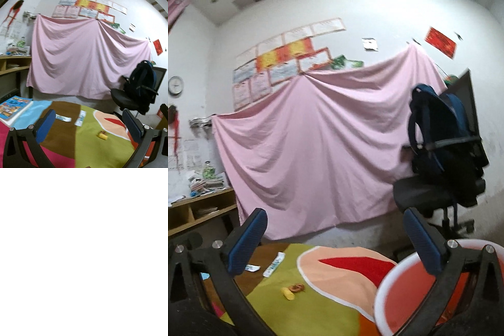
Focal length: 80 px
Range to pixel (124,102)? ~62.9 centimetres
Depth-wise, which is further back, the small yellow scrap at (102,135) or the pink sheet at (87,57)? the pink sheet
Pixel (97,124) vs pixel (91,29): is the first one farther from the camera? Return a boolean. false
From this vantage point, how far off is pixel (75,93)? ~111.1 centimetres
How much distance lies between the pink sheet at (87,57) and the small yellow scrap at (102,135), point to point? ~93.2 centimetres
